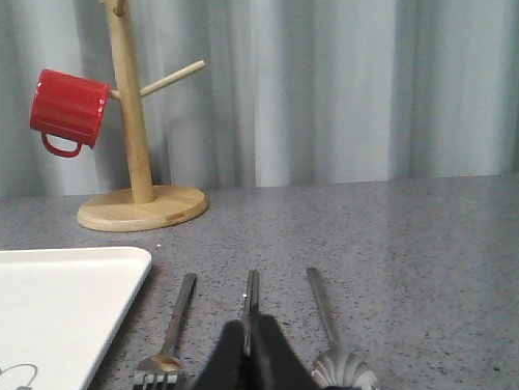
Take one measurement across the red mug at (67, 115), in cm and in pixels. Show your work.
Physical size ≈ 6.8 cm
Endpoints: (31, 106), (100, 124)
Size in the image = √((100 − 31)² + (124 − 106)²) = 71 px
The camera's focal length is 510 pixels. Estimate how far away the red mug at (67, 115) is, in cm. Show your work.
Depth = focal length × physical size / size in the image = 510 × 6.8 / 71 = 48.8 cm
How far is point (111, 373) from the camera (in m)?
0.302
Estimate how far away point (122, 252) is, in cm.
45.3
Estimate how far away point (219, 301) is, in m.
0.380
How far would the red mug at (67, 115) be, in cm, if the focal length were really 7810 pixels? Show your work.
Depth = focal length × physical size / size in the image = 7810 × 6.8 / 71 = 748.0 cm
